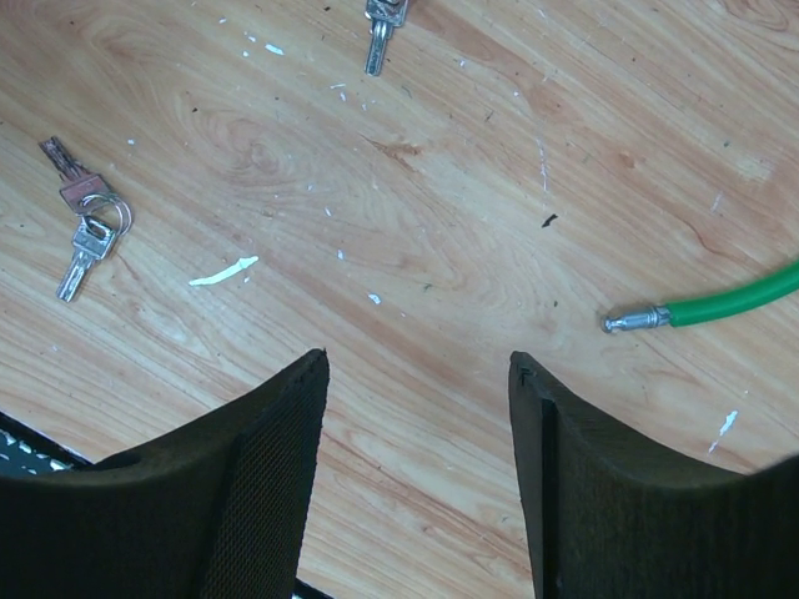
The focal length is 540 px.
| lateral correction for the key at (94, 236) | Left |
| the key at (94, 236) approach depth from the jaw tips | 9.7 cm |
